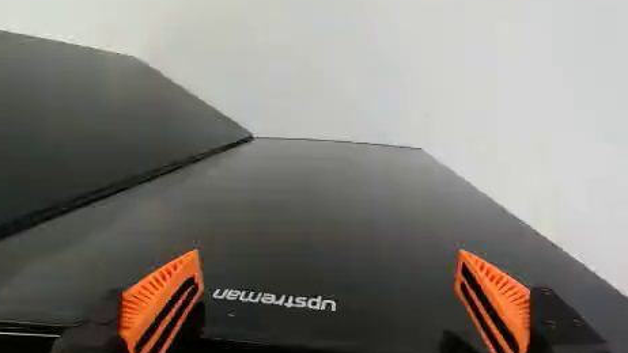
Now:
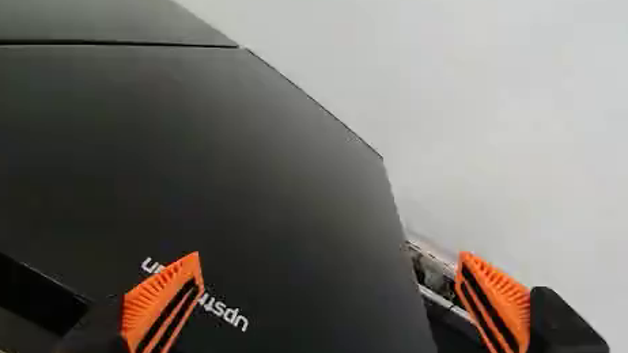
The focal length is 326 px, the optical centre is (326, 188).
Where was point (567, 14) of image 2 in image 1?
[552, 119]
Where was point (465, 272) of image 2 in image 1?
on the gripper
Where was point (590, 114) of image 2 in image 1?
[580, 206]
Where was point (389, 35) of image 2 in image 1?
[391, 132]
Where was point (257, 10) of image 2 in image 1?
[273, 107]
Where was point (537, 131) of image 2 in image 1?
[531, 219]
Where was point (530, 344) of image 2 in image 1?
on the gripper
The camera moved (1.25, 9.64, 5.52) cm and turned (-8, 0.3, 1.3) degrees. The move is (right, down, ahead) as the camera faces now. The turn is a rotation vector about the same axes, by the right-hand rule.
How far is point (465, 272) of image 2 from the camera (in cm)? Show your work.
In image 1: it moves with the camera, so can't triangulate
Depth ≈ 17.1 cm
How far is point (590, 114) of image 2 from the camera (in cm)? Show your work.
In image 1: (580, 206)
Lens distortion: small
Without the rotation = (580, 206) rotated by (8, -0.3, -1.3) degrees = (578, 155)
Parallax in y = 155 - 114 = 41 px
Pixels from centre = 155 - 188 = -33 px
Depth = (focal length · move down - pixels from centre · move ahead) / parallax = (326 · 9.64 - (-33) · 5.52) / 41 = (3142.64 - (-182.16)) / 41 = 3324.8 / 41 = 81.1 cm
